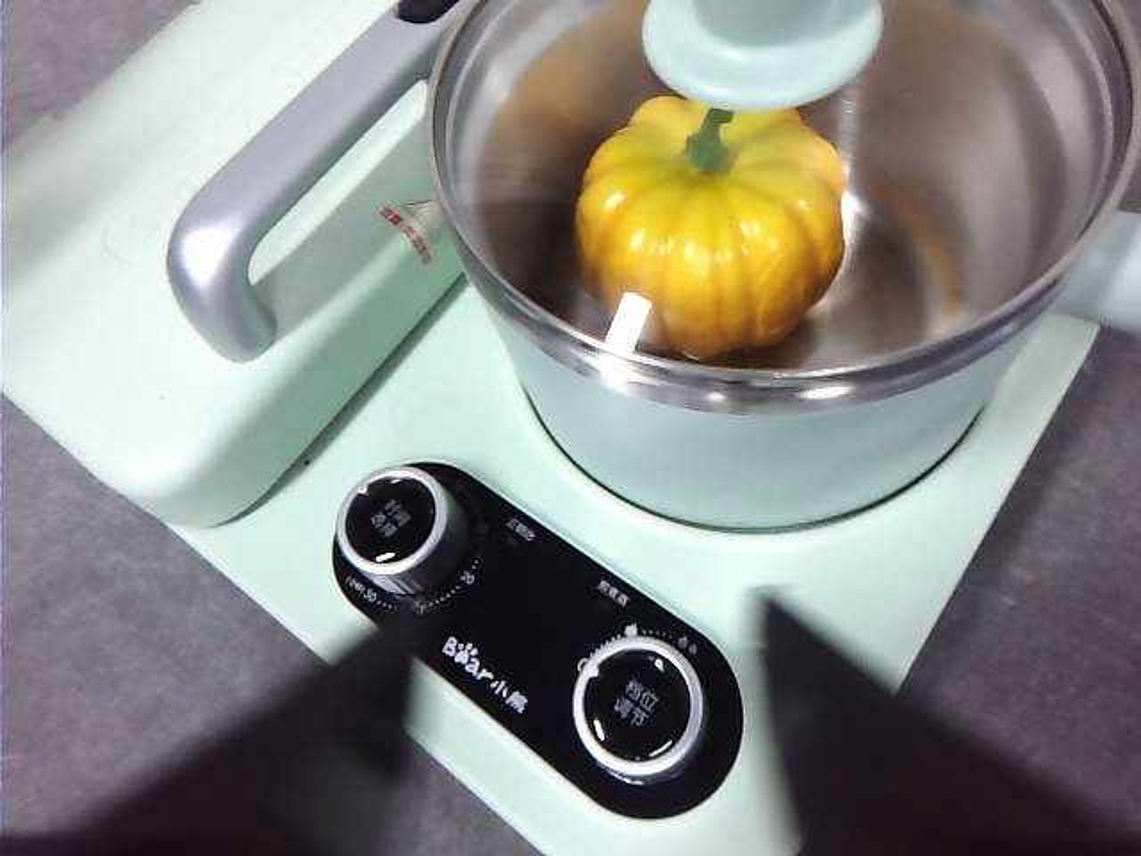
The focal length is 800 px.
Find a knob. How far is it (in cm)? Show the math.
Pixel: (402, 526)
Opposite edges: (360, 484), (445, 578)
Size in pixels = √((445 - 360)² + (578 - 484)²) = 127 px
Actual size ≈ 3.7 cm
Depth = focal length · actual size / size in pixels = 800 · 3.7 / 127 = 23.3 cm
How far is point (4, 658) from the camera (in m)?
0.313
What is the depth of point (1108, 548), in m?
0.274
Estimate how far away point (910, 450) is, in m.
0.202
